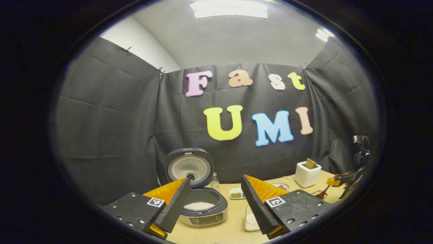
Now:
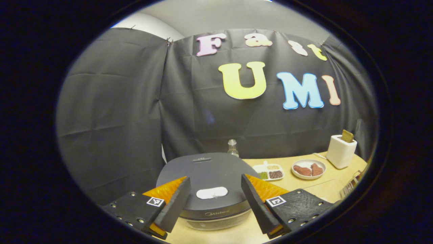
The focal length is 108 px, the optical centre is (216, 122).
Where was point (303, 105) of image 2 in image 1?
[274, 141]
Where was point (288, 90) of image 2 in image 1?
[260, 130]
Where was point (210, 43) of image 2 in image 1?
[198, 82]
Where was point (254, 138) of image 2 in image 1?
[232, 169]
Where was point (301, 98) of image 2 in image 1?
[271, 135]
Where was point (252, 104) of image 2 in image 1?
[231, 142]
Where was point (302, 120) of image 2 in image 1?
[273, 153]
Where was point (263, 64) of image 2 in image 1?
[241, 108]
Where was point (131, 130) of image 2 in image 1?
[131, 160]
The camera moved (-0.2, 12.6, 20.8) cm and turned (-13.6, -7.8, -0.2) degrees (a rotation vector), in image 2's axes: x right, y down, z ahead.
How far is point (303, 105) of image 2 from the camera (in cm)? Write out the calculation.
In image 1: (274, 141)
Lens distortion: too large to triangulate
Estimated depth ≈ 57.7 cm
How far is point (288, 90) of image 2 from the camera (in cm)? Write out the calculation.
In image 1: (260, 130)
Lens distortion: too large to triangulate
Estimated depth ≈ 61.3 cm
